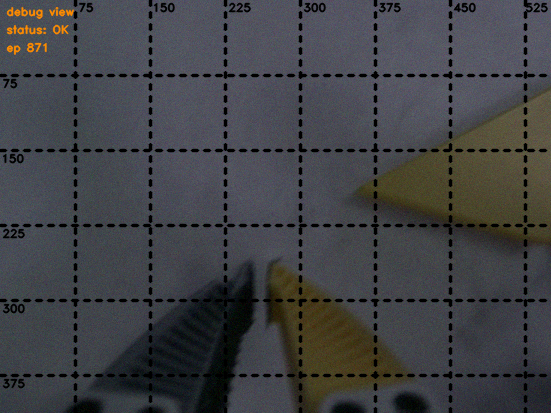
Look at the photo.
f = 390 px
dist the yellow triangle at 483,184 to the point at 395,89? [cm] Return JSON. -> {"result_cm": 4.4}
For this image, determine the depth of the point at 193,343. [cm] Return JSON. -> {"result_cm": 9.6}
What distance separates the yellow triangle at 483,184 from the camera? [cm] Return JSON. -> {"result_cm": 12.8}
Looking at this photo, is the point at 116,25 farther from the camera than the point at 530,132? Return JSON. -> {"result": true}
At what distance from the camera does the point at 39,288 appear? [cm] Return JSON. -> {"result_cm": 14.2}
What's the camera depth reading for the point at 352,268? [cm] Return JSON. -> {"result_cm": 13.6}
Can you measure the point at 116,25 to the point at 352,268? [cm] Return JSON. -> {"result_cm": 12.7}
